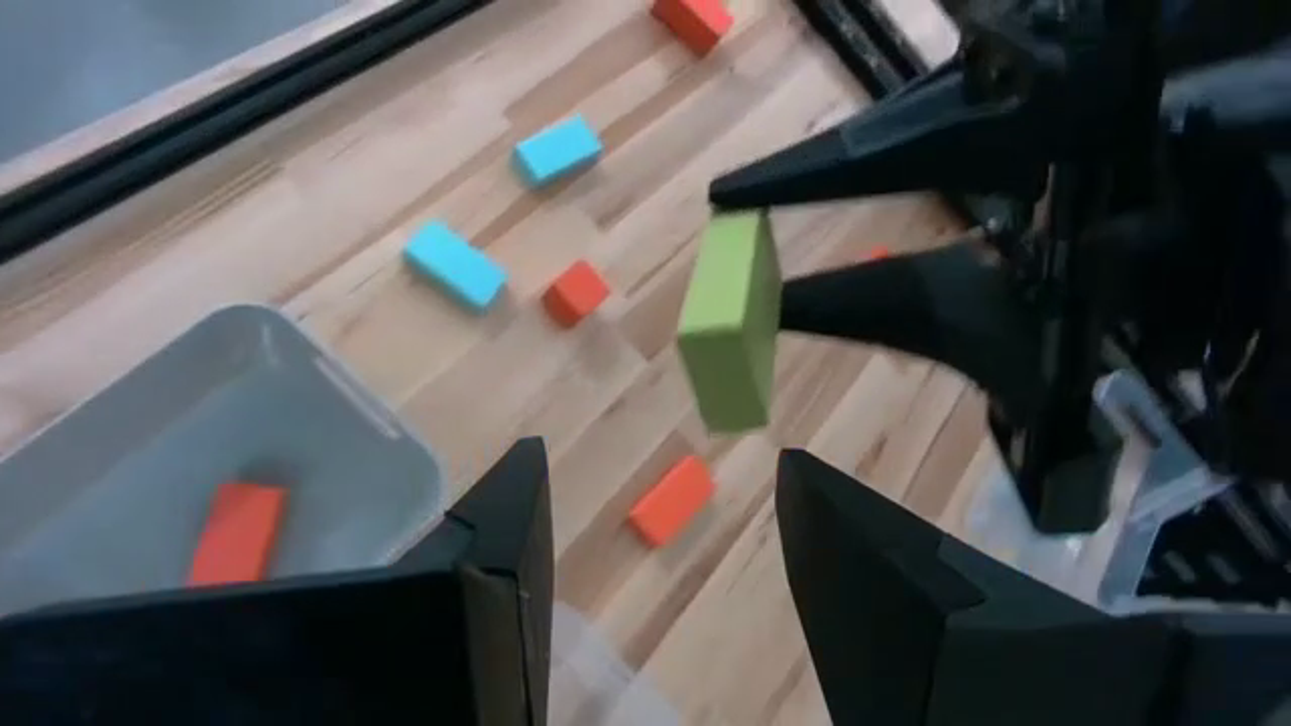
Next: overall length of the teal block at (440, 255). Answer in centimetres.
6.3
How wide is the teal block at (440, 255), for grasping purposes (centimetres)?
3.1
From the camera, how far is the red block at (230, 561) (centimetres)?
31.5
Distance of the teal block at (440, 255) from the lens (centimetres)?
41.0
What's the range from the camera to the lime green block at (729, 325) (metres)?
0.127
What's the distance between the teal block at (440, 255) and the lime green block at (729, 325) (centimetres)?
32.5
